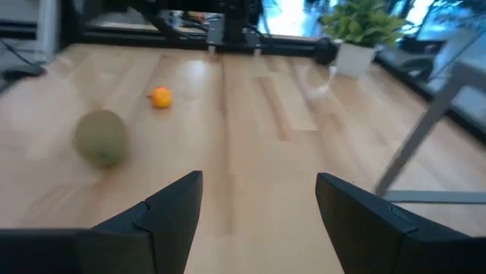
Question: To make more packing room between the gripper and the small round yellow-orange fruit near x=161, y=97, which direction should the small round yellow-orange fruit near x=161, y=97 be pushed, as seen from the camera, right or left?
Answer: Left

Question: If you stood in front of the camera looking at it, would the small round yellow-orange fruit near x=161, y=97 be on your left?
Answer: No

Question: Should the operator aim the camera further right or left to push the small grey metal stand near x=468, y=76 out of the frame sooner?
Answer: Left

